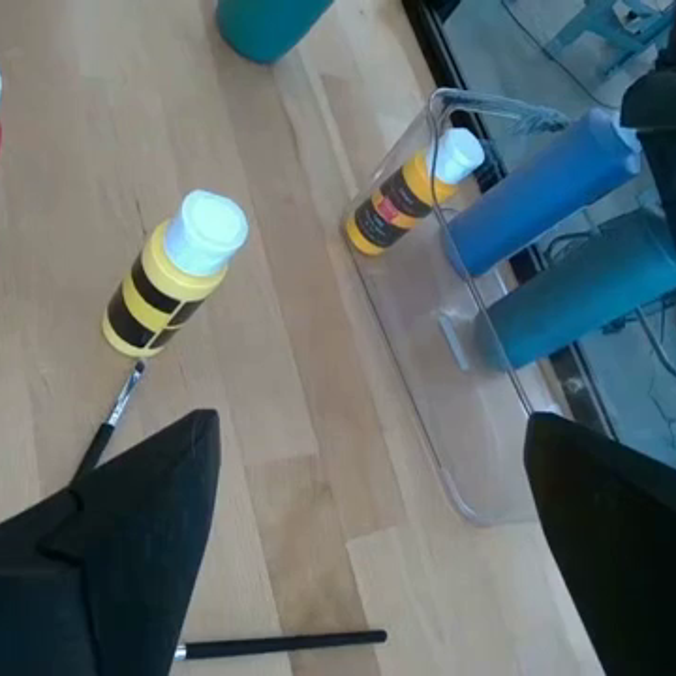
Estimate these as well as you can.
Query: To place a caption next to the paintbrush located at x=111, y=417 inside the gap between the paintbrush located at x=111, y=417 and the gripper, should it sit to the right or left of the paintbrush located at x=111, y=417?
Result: right
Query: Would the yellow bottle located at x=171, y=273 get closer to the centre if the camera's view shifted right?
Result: no
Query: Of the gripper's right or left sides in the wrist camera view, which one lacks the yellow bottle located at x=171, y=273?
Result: right
